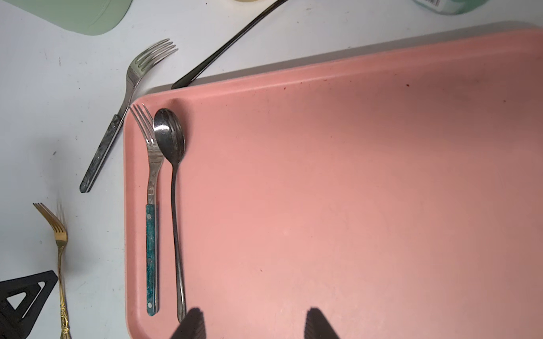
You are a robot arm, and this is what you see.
The fork at 152,223 is how far from the camera? Roughly is fine.
29 cm.
The spoon at 168,136 is further than point 349,279 by how much? Roughly is fine.
5 cm.
Can you see whether point 164,337 or point 436,2 is farther from the camera?
Point 164,337.
Please tell me the depth of point 318,250 as seen from the camera. Roughly is fine.
23 cm.
How far off is point 7,217 from whoever took this picture? Roughly is fine.
40 cm.
camera to point 350,177 distance pls
Roughly is fine.
22 cm.
Could you tell me how far apart the spoon at 168,136 and the fork at 152,223 really are? Roughly is fine.
9 cm.
Estimate the real-world distance between point 517,197 and point 349,279. Roughly is fine.
12 cm.
